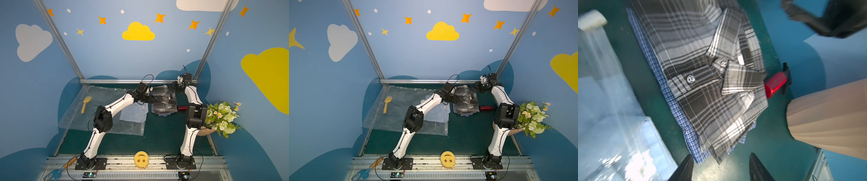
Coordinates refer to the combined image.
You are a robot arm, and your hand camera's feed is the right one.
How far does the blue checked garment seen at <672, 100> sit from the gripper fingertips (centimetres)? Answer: roughly 12.2 centimetres
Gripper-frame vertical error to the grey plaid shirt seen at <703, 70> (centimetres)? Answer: up: 3.9 centimetres
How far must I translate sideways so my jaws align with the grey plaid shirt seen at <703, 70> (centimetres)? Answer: left: 3.2 centimetres
